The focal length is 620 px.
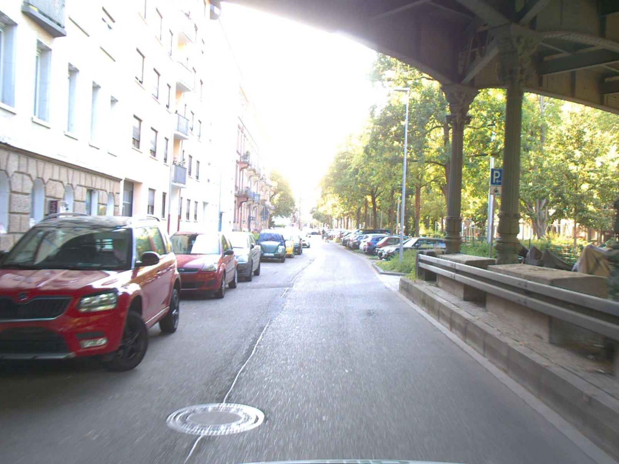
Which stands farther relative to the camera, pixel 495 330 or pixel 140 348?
pixel 495 330

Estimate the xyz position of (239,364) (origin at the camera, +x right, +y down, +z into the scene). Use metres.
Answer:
(-0.81, 1.46, 7.26)

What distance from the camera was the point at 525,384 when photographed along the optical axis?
6.31 meters

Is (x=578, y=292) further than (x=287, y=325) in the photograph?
No

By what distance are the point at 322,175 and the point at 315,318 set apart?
5285 cm

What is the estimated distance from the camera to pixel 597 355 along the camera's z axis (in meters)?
6.30

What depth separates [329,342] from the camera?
347 inches

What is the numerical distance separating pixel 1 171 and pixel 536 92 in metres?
13.1

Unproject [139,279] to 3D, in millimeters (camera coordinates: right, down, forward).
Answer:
(-1940, 523, 7214)

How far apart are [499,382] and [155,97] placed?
26886 millimetres

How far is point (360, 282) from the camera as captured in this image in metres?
19.9

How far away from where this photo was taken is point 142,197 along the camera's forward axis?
93.0ft

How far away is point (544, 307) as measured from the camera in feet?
22.7

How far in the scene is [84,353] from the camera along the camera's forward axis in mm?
6074

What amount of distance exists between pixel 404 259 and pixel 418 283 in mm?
11203

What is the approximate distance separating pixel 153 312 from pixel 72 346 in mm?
1845

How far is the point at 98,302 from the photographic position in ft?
21.0

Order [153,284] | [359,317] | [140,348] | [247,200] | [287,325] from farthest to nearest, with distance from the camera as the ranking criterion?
1. [247,200]
2. [359,317]
3. [287,325]
4. [153,284]
5. [140,348]

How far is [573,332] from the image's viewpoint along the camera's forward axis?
6858mm

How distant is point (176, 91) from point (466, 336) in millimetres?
30413

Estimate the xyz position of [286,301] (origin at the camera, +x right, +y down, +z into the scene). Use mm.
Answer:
(-504, 1490, 14099)

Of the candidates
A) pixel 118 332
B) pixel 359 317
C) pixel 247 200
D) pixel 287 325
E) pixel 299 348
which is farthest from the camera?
pixel 247 200
